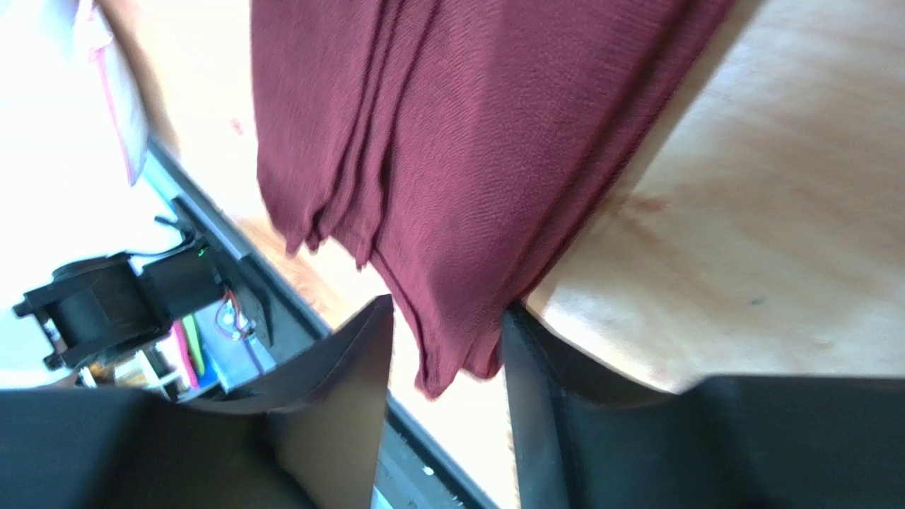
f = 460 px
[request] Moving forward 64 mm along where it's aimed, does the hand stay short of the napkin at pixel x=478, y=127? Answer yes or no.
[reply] no
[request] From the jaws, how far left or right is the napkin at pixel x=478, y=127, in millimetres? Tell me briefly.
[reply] 10 mm right, more or less.
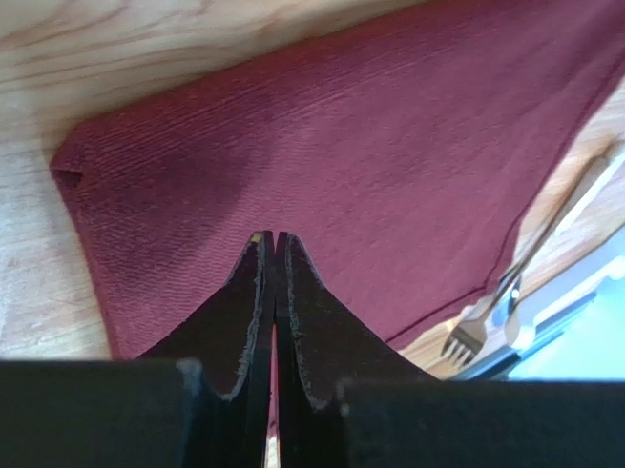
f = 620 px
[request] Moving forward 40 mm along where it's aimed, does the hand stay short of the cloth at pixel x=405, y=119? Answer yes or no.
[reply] yes
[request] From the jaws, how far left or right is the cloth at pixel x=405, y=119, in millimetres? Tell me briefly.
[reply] 42 mm right, more or less.
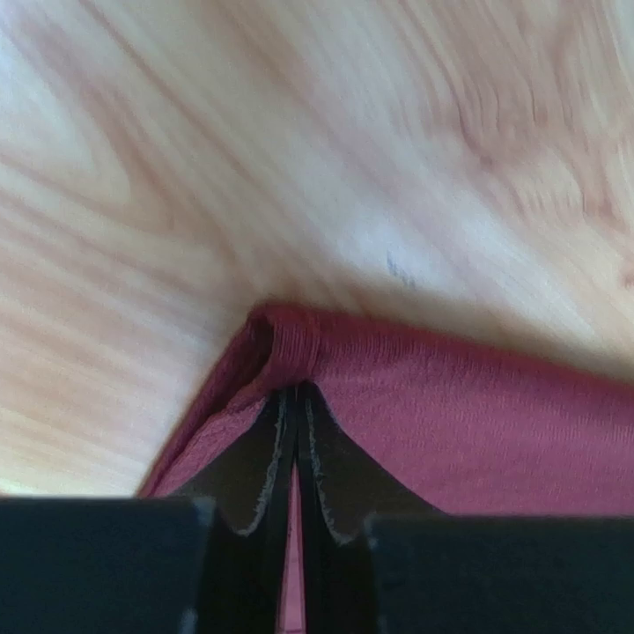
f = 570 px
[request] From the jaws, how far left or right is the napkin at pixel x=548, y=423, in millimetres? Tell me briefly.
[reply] 83 mm right, more or less.
